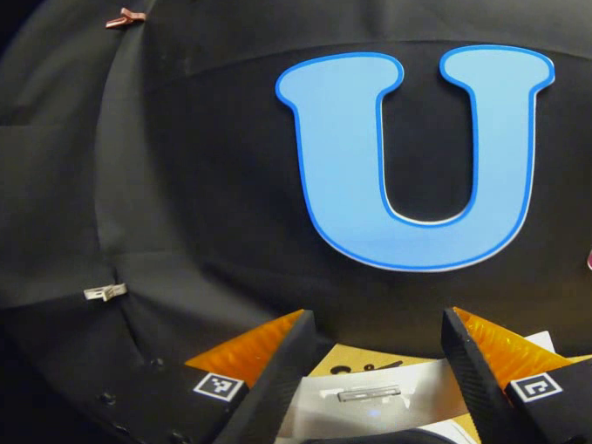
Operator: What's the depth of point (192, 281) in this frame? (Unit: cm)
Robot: Its depth is about 58.2 centimetres.
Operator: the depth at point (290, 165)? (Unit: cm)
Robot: I'd say 36.0 centimetres.
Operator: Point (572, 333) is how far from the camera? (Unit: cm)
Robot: 26.3 centimetres, roughly.
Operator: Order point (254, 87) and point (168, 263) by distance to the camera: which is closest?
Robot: That's point (254, 87).
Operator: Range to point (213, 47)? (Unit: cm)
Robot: I'd estimate 35.8 centimetres.
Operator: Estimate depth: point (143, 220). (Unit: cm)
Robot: Roughly 54.5 centimetres.
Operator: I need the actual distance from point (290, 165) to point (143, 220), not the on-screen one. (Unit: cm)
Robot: Roughly 38.8 centimetres.
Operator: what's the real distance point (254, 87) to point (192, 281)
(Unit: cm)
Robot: Looks like 45.7 centimetres.
